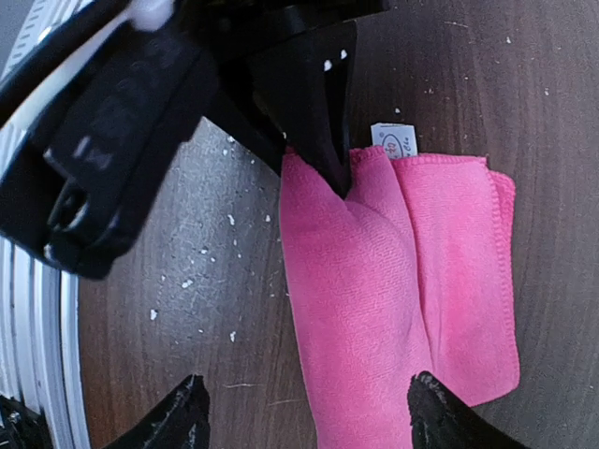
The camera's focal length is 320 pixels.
> Could you tell me the side and height adjustment to line the gripper up with the small white label? I need it in mm.
51 to the right, 62 up
> Hey, is the pink towel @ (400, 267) within 100 millimetres of your fingertips right now?
Yes.
> Range to the small white label? I need it in mm. Digits only.
173
